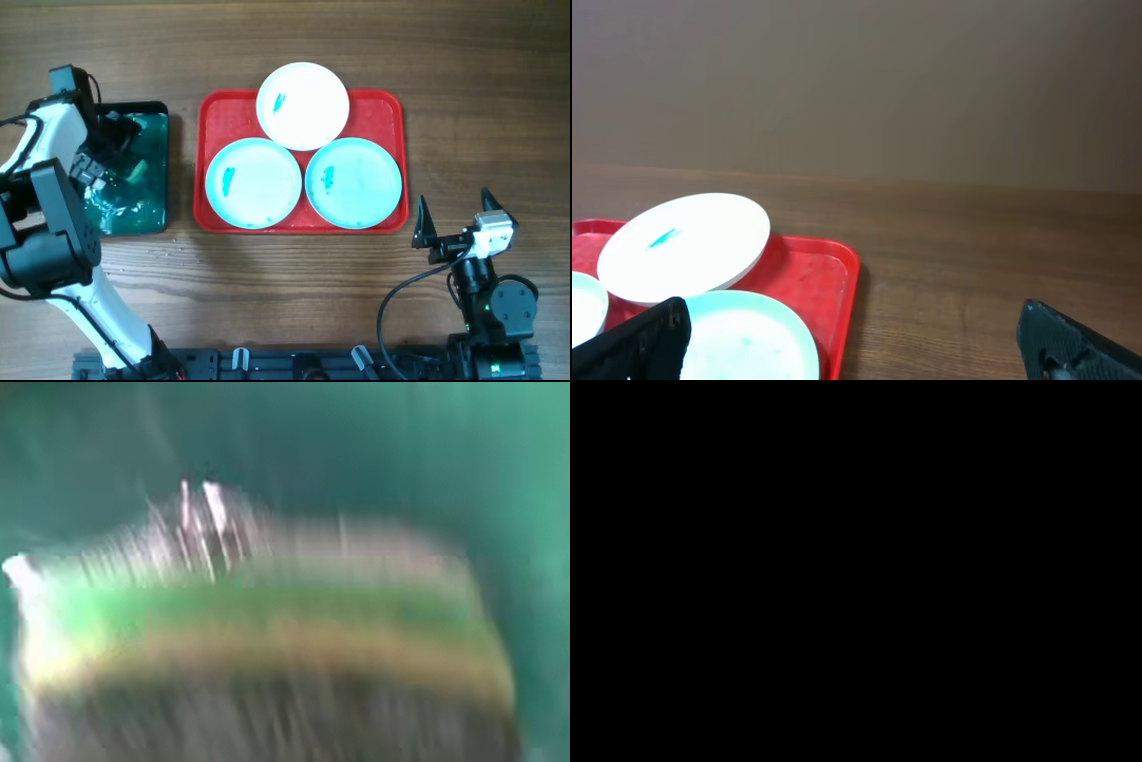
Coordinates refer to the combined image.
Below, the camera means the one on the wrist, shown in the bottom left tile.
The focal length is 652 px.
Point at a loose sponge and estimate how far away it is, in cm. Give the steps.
Position in the image: (264, 697)
Edges: (25, 740), (513, 702)
Size in the image = √((513 - 25)² + (740 - 702)²) = 489 px
True size ≈ 7.2 cm
Distance = focal length · true size / size in the image = 652 · 7.2 / 489 = 9.6 cm
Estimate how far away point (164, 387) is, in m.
0.08
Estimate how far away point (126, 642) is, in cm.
8.9
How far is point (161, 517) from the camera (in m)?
0.08
